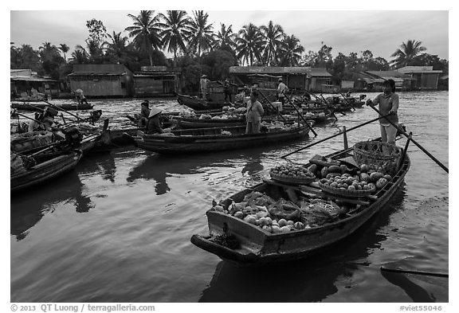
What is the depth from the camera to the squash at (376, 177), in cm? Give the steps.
Opposite edges: (369, 176), (383, 176)
Actual span parallel to the image plane ≈ 23.4 cm
Apparent span = 383 - 369 = 14 px
Focal length ≈ 320 px
Distance = focal length × actual span / apparent span = 320 × 23.4 / 14 = 534.9 cm
